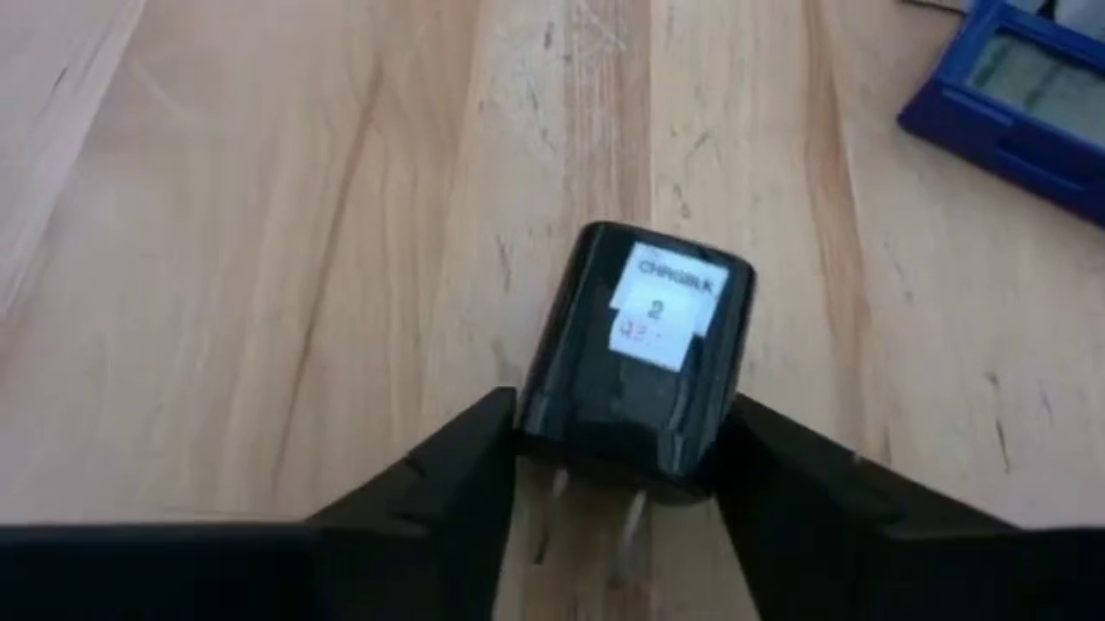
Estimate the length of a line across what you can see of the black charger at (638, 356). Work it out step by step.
Actual span ≈ 4.0 cm
Edge pixels: (607, 482), (668, 236)
Span in the image = √((668 − 607)² + (482 − 236)²) = 253 px
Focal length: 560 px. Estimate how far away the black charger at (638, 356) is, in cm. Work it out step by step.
Depth = focal length × actual span ÷ span in the image = 560 × 4.0 ÷ 253 = 8.9 cm
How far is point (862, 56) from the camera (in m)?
0.127
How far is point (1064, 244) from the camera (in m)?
0.110
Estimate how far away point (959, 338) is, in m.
0.103
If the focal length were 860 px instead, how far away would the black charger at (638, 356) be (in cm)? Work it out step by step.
Depth = focal length × actual span ÷ span in the image = 860 × 4.0 ÷ 253 = 13.6 cm
